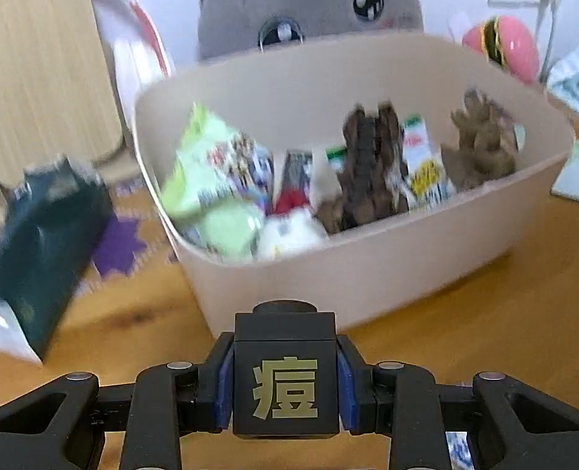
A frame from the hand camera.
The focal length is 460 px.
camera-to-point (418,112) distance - 45 centimeters.
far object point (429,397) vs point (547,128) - Point (547,128).
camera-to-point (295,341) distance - 13 centimeters.
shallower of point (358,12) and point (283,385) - Point (283,385).
